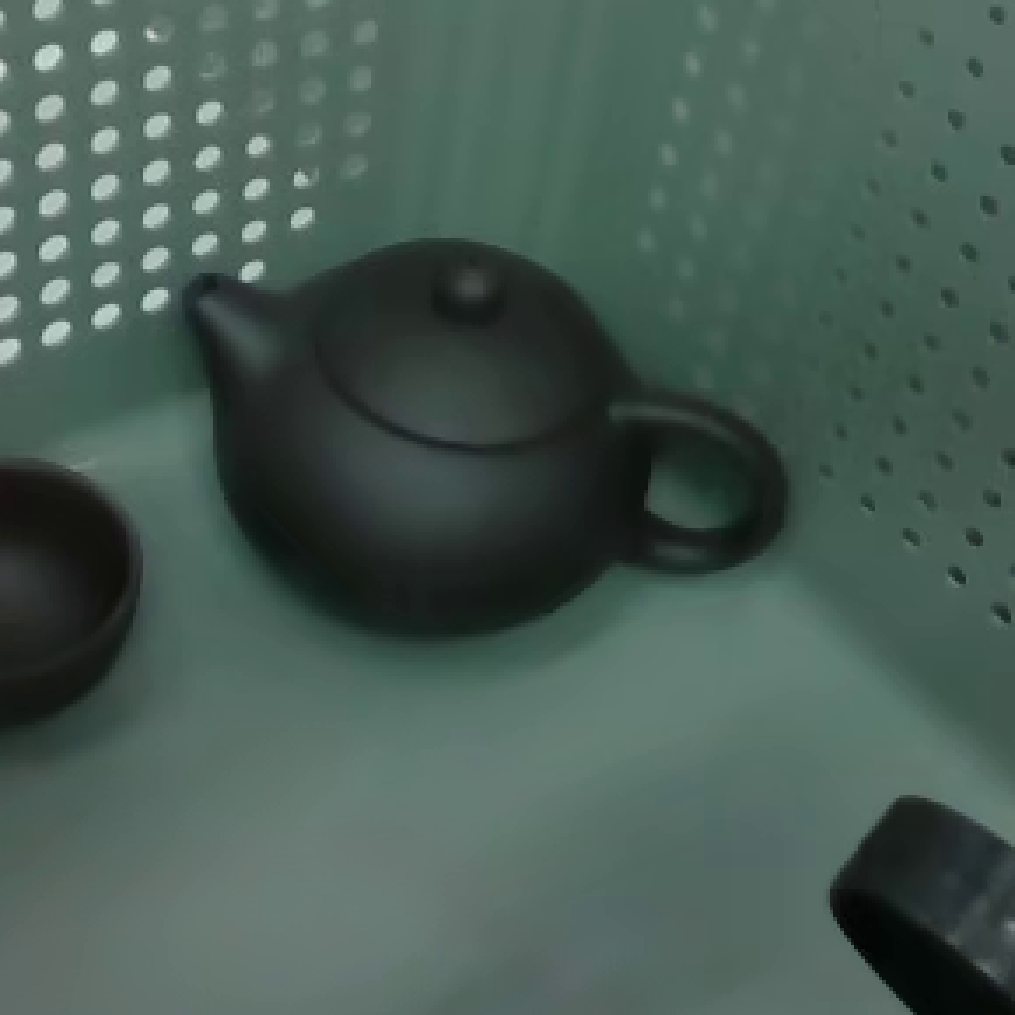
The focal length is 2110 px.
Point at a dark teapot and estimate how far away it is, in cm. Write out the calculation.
Pixel: (449, 481)
Endpoints: (217, 474), (691, 397)
Span in the image = √((691 − 217)² + (474 − 397)²) = 480 px
Actual span ≈ 8.8 cm
Depth = focal length × actual span / span in the image = 2110 × 8.8 / 480 = 38.7 cm
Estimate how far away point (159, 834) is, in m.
0.351
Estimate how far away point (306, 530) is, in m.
0.371
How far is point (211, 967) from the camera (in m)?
0.335
